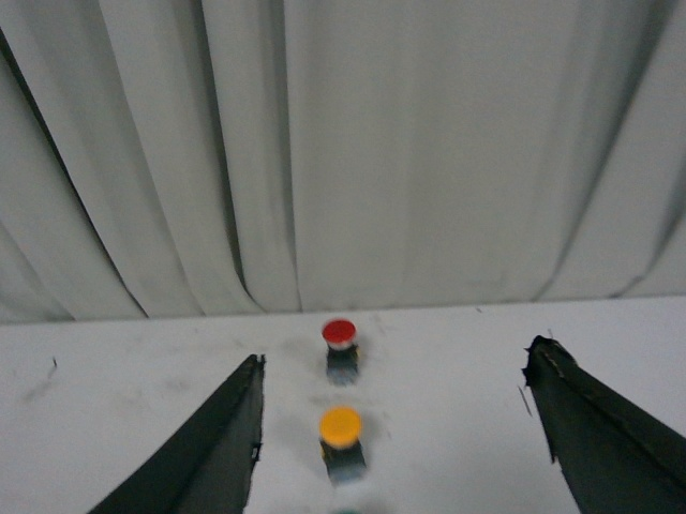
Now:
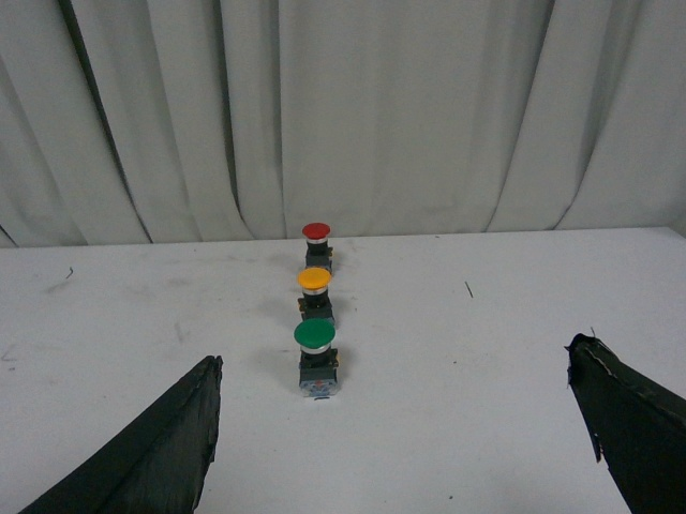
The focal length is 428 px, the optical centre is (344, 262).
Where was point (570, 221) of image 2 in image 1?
[642, 289]
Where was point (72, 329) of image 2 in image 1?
[51, 463]
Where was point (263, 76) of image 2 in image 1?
[268, 146]
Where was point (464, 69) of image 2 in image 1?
[528, 130]
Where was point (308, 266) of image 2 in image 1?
[330, 369]
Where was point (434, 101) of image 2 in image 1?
[486, 168]
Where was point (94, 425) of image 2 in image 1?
out of view
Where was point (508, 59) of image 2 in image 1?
[585, 115]
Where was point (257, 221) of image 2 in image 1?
[268, 297]
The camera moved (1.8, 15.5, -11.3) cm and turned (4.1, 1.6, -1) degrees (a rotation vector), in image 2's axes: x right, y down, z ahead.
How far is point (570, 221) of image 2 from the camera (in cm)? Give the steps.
In image 1: (642, 289)
Lens distortion: small
Without the rotation = (642, 289) rotated by (-4.1, -1.6, 1) degrees = (626, 324)
Shift in y = 324 - 221 = 103 px
Pixels from centre = 324 - 262 = 62 px
Depth = (focal length * move down - pixels from centre * move ahead) / shift = (428 * 15.5 - 62 * (-11.3)) / 103 = (6634 - (-700.6)) / 103 = 7334.6 / 103 = 71.2 cm
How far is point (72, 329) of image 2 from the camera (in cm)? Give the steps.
In image 1: (51, 463)
Lens distortion: small
Without the rotation = (51, 463) rotated by (-4.1, -1.6, 1) degrees = (18, 501)
Shift in y = 501 - 329 = 172 px
Pixels from centre = 501 - 262 = 239 px
Depth = (focal length * move down - pixels from centre * move ahead) / shift = (428 * 15.5 - 239 * (-11.3)) / 172 = (6634 - (-2700.7)) / 172 = 9334.7 / 172 = 54.3 cm
